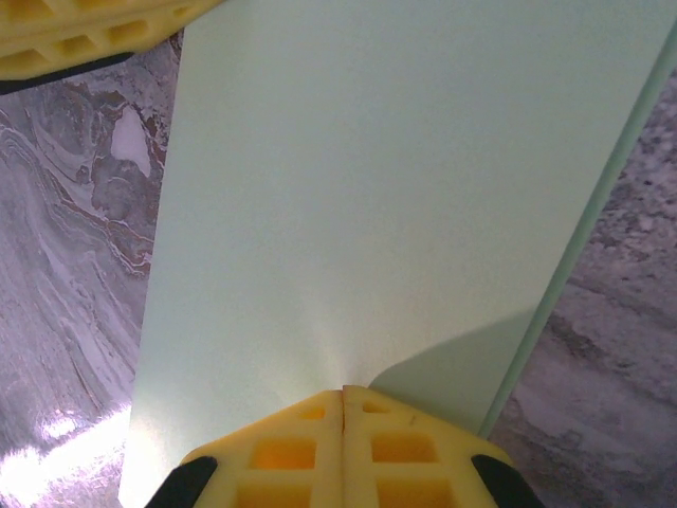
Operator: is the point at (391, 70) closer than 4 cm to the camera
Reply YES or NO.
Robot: NO
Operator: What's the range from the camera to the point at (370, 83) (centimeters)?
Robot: 7.6
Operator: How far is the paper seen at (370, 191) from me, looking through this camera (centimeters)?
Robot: 8.0
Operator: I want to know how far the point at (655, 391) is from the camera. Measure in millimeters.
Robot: 61
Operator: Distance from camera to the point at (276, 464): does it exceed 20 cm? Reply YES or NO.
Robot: NO
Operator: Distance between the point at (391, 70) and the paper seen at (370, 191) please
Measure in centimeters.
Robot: 2.2
